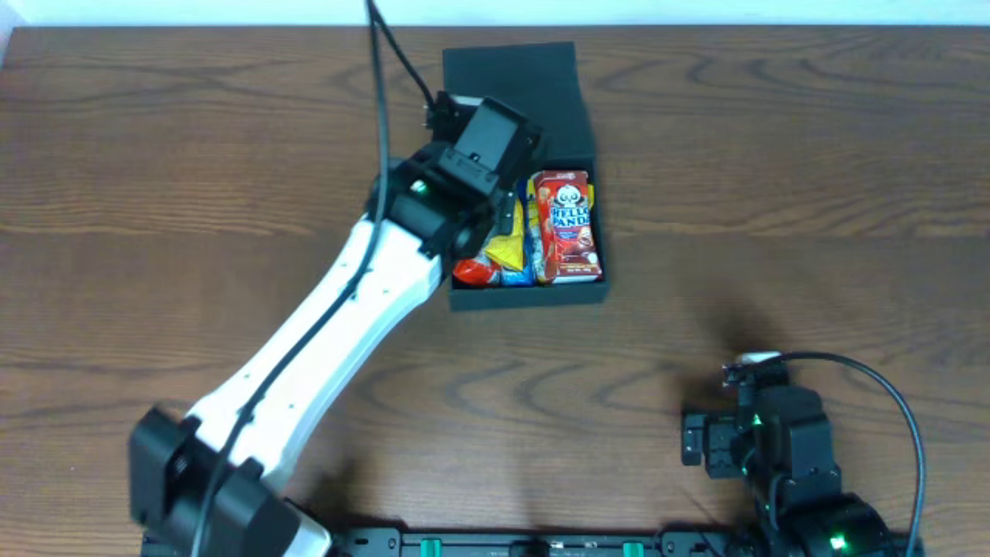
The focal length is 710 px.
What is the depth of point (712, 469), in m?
0.74
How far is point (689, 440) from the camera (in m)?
0.75
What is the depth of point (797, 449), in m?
0.59
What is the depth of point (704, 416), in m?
0.75
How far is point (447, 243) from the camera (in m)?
0.49
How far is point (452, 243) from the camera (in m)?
0.50
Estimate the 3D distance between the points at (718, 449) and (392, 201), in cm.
45.1
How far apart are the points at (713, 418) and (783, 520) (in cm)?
14.7
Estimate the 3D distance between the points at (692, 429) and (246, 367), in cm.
49.0
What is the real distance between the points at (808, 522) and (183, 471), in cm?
47.9
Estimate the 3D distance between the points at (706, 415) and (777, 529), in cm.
16.7
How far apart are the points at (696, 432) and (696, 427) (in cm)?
0.6
